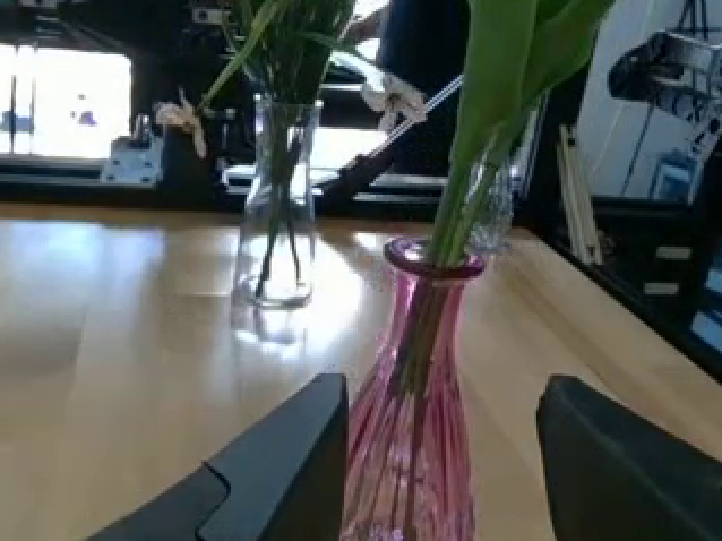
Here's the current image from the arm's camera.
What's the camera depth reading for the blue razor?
I can't tell, because I don't see any blue razor.
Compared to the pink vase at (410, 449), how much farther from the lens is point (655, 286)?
approx. 608 millimeters
